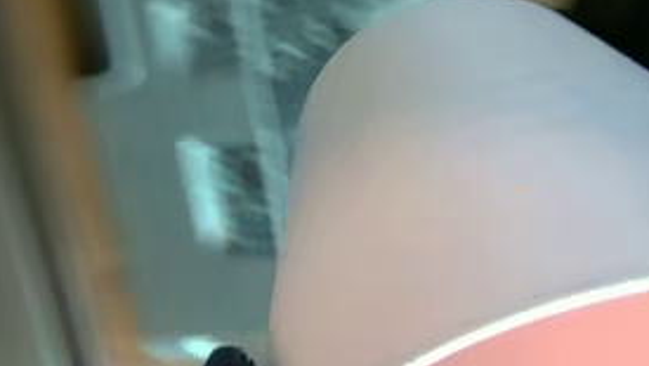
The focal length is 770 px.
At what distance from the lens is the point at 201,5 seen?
1.144 ft

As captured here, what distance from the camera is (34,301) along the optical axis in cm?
35.3

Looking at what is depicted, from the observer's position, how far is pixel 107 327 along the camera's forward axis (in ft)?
1.351

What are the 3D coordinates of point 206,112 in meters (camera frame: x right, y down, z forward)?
(-0.058, -0.035, 0.369)

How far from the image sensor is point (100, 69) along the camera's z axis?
377 millimetres

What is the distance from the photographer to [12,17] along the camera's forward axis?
34.2cm

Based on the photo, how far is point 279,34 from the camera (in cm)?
59.7

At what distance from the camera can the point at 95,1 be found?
0.363 m

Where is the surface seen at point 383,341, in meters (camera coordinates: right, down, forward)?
(0.005, 0.014, 0.069)

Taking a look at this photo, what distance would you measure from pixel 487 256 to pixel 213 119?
12.22 inches

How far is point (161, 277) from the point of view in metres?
0.414

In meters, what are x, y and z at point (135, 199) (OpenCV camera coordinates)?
(-0.100, 0.009, 0.399)

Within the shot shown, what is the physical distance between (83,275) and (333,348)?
1.134 feet

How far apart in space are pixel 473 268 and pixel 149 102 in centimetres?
32.6

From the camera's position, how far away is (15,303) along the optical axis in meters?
0.342

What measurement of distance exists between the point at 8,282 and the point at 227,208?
0.362ft

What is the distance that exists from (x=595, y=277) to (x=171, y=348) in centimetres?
39.7

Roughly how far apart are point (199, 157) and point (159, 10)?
0.075 meters
